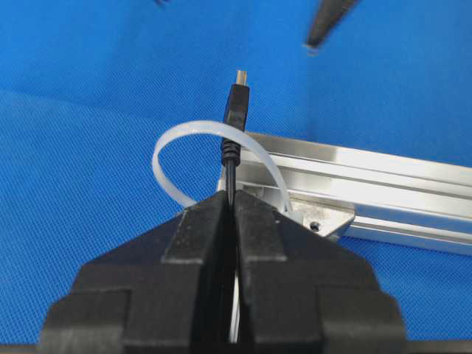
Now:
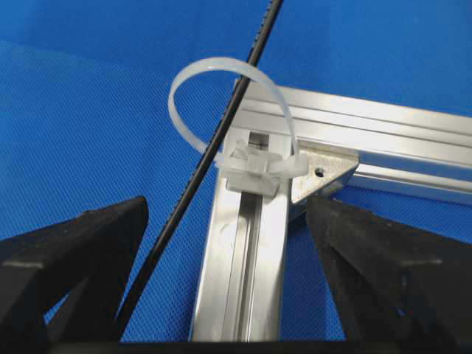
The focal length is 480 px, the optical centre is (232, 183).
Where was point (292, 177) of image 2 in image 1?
hidden
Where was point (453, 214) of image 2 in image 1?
[454, 266]
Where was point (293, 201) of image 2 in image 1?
hidden
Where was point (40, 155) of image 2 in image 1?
[29, 207]
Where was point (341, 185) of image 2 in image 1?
[336, 236]
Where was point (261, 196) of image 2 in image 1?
hidden
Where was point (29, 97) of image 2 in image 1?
[19, 146]
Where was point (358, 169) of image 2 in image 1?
[355, 221]
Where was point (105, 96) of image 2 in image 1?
[96, 144]
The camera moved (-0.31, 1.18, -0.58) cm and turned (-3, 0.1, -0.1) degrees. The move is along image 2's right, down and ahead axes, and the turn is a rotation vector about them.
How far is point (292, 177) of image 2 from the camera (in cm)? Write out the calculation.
In image 1: hidden, so can't triangulate
Depth: about 18.6 cm
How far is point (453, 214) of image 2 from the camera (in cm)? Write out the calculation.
In image 1: (454, 266)
Lens distortion: small
With the camera's turn undone = (454, 266) rotated by (3, -0.1, 0.1) degrees = (451, 241)
Parallax in y = 241 - 214 = 27 px
Pixels from centre = 241 - 183 = 58 px
Depth = (focal length * move down - pixels from centre * move ahead) / parallax = (480 * 1.18 - 58 * (-0.58)) / 27 = (566.4 - (-33.64)) / 27 = 600.04 / 27 = 22.2 cm
